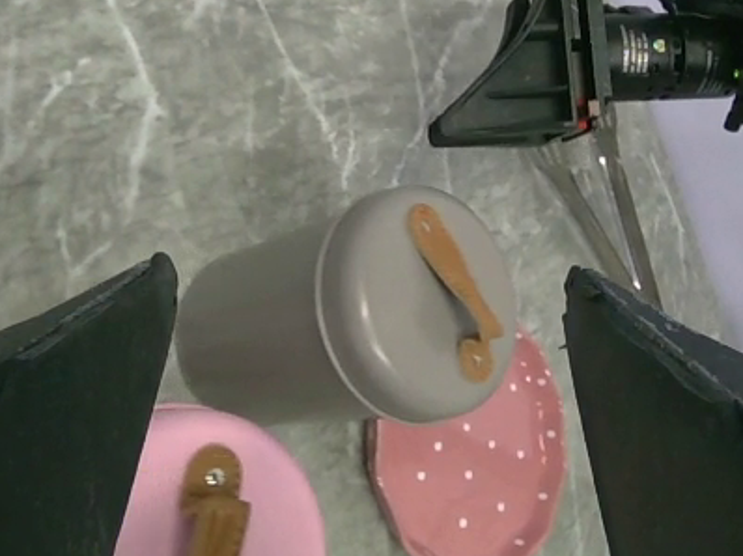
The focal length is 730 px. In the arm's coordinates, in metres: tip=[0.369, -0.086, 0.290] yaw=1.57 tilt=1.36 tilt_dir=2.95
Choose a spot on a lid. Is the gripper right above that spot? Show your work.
Lid: pixel (392, 323)
Where the gripper would land: (2, 401)
Gap right in the image ≈ 0.106 m
Gap up in the image ≈ 0.027 m
Image right, in the arm's axes = (cos(yaw), sin(yaw)) = (cos(1.57), sin(1.57)) = (0.001, 1.000)
Image up, in the arm's axes = (-sin(yaw), cos(yaw)) = (-1.000, 0.001)
Move = gap right · image right + gap up · image up = 0.106 · (0.001, 1.000) + 0.027 · (-1.000, 0.001) = (-0.027, 0.106) m
Target = tip + move = (0.369, -0.086) + (-0.027, 0.106) = (0.342, 0.020) m
Length of the move = √((-0.027)² + 0.106²) = 0.109 m
Lined up (within 0.02 m)? 0.109 ≥ 0.02, so no
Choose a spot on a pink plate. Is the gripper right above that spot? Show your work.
Pink plate: pixel (467, 487)
Where the gripper would land: (2, 401)
Gap right in the image ≈ 0.310 m
Gap up in the image ≈ -0.031 m
Image right, in the arm's axes = (cos(yaw), sin(yaw)) = (cos(1.57), sin(1.57)) = (0.001, 1.000)
Image up, in the arm's axes = (-sin(yaw), cos(yaw)) = (-1.000, 0.001)
Move = gap right · image right + gap up · image up = 0.310 · (0.001, 1.000) + (-0.031) · (-1.000, 0.001) = (0.031, 0.310) m
Target = tip + move = (0.369, -0.086) + (0.031, 0.310) = (0.400, 0.224) m
Length of the move = √(0.031² + 0.310²) = 0.312 m
Lined up (within 0.02 m)? 0.312 ≥ 0.02, so no
